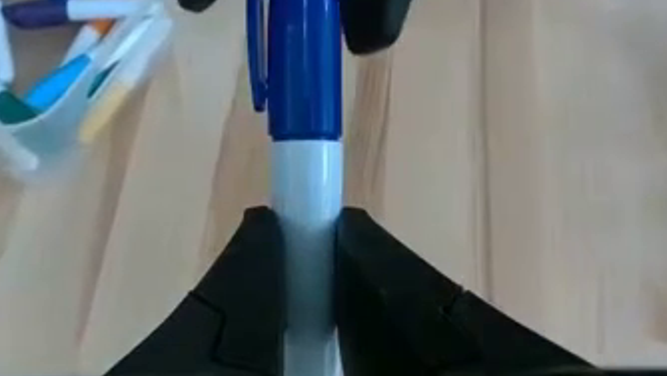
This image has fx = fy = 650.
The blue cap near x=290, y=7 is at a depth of 10.3 cm.
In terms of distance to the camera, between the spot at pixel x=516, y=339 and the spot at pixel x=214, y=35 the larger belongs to the spot at pixel x=214, y=35.
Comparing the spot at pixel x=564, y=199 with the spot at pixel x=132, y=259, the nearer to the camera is the spot at pixel x=132, y=259.
